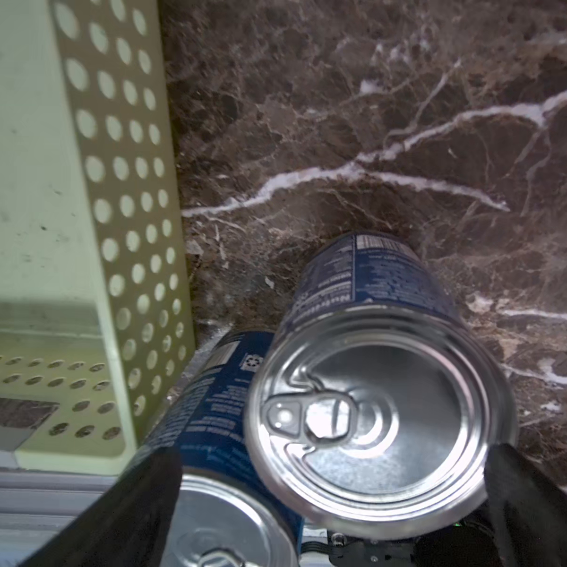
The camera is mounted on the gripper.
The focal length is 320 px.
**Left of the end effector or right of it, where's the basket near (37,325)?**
Left.

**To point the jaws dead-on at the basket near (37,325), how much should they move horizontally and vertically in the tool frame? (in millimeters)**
Left by 215 mm, then down by 41 mm.

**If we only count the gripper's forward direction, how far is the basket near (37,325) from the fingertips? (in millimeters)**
About 131 mm.

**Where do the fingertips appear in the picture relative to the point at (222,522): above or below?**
Above.

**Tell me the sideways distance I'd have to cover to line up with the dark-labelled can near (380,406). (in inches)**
Right by 0.6 in.

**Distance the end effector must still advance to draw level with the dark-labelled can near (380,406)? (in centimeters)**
About 0.8 cm.

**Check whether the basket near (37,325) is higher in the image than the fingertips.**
Yes.

